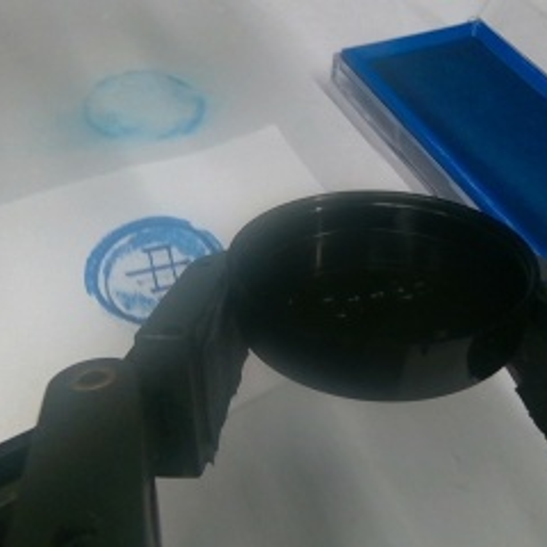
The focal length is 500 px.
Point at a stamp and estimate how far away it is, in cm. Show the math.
Position in the image: (142, 256)
Endpoints: (98, 302), (186, 222)
Apparent size = √((186 - 98)² + (302 - 222)²) = 119 px
Real size ≈ 4.0 cm
Depth = focal length · real size / apparent size = 500 · 4.0 / 119 = 16.8 cm
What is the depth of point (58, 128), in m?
0.192
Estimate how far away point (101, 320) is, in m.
0.150
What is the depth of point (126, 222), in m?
0.172
